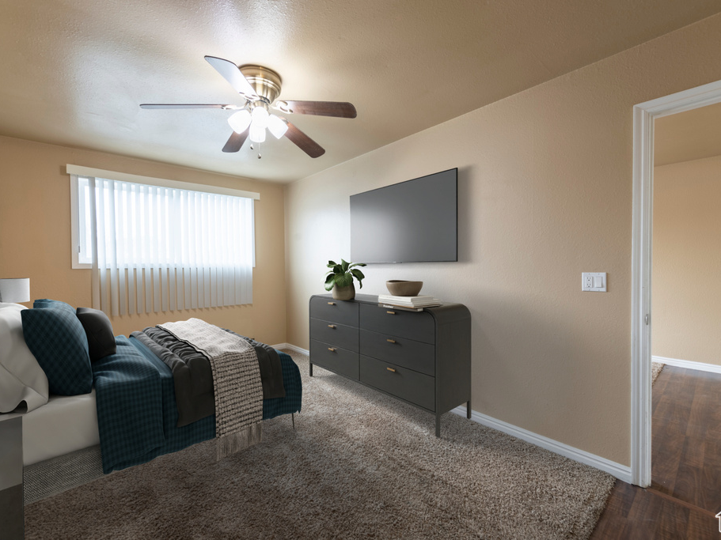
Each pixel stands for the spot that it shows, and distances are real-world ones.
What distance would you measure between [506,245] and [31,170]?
14.1 ft

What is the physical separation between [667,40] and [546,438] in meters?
2.42

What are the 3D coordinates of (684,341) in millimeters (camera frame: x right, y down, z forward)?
(3856, 860, 4277)

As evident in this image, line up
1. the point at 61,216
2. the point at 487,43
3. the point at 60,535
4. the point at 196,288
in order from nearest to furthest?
1. the point at 60,535
2. the point at 487,43
3. the point at 61,216
4. the point at 196,288

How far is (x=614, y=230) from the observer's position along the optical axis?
2.07m

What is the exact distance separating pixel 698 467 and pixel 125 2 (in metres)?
3.92

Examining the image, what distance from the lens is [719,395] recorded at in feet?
10.8

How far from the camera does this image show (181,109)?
8.35 feet

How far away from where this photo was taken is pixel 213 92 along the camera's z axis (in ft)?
7.55

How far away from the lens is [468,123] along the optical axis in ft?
9.02

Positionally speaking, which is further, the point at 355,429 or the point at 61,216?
the point at 61,216

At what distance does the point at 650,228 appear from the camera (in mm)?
1968

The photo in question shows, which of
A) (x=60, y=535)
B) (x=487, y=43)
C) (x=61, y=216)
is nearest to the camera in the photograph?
(x=60, y=535)

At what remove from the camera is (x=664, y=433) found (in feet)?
8.36

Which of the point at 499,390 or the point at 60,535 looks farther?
the point at 499,390

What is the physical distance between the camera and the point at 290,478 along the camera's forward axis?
1943 millimetres

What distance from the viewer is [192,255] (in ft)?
13.3

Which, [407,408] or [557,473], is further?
[407,408]

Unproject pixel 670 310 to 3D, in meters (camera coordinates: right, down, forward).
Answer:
(3.79, 0.49, 4.38)

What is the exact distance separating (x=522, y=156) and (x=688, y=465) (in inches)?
84.9

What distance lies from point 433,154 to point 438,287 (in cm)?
116

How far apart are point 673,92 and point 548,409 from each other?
6.47ft

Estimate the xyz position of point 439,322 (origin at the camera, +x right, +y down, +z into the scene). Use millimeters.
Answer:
(555, 376, 2457)
